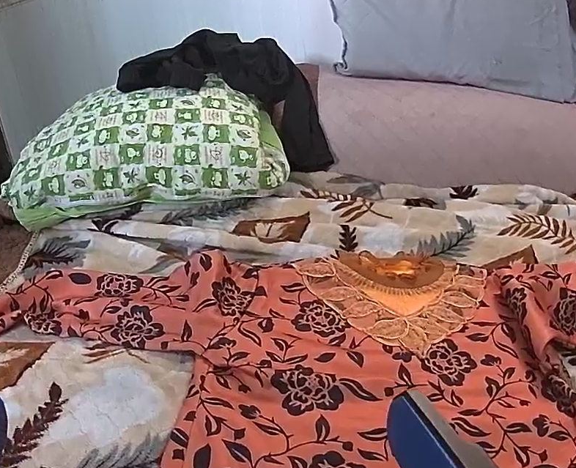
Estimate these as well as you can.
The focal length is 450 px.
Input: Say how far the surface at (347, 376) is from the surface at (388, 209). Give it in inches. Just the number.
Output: 16.0
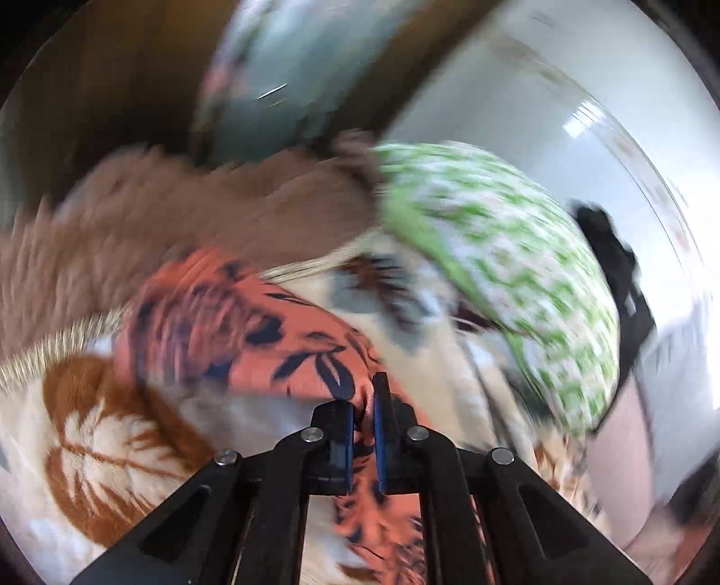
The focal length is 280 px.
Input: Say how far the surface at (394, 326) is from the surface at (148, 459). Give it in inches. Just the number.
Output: 9.2
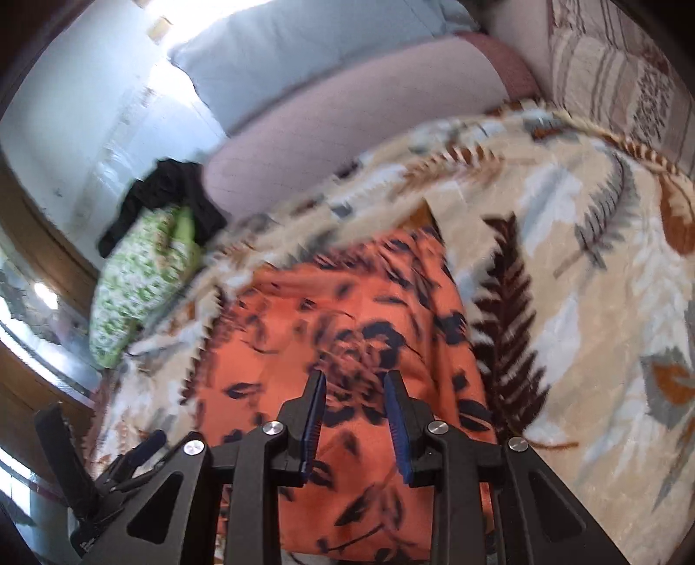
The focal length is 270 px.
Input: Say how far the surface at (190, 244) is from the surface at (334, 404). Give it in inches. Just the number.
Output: 20.0
